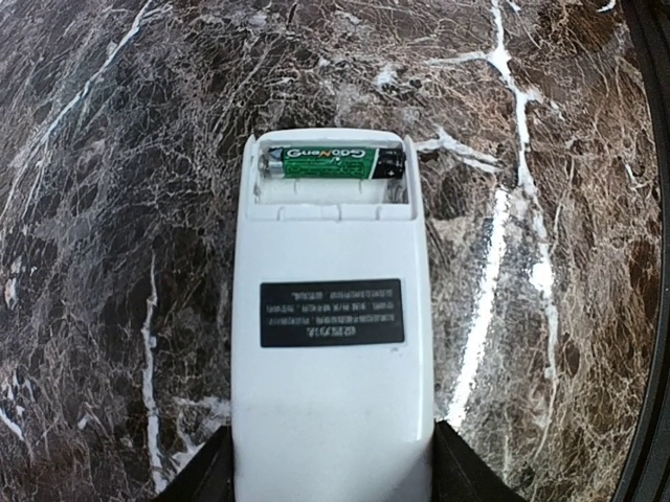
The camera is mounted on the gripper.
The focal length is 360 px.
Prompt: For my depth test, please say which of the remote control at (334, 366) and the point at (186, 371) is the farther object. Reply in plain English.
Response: The point at (186, 371) is further away.

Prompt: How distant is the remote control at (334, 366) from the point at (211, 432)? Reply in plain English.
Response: Close to 7.6 cm.

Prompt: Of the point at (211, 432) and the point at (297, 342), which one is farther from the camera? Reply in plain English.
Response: It's the point at (211, 432).

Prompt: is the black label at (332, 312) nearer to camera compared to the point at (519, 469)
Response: yes

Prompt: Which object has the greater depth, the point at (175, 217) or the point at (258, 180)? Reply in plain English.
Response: the point at (175, 217)

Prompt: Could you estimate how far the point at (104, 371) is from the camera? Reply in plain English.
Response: Somewhere near 13.2 cm.

